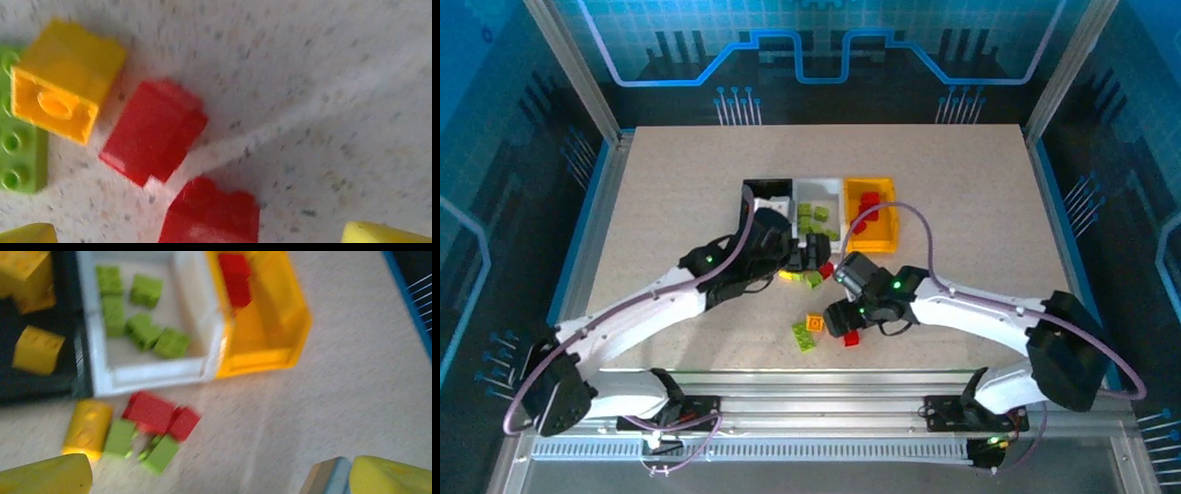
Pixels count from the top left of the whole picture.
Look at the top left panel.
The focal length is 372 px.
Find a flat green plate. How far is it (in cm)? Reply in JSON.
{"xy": [7, 119], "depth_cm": 15.7}
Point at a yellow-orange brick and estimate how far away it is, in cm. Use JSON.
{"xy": [68, 81], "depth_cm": 12.6}
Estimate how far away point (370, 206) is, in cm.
14.0
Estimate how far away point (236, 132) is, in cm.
14.8
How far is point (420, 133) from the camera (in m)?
0.134
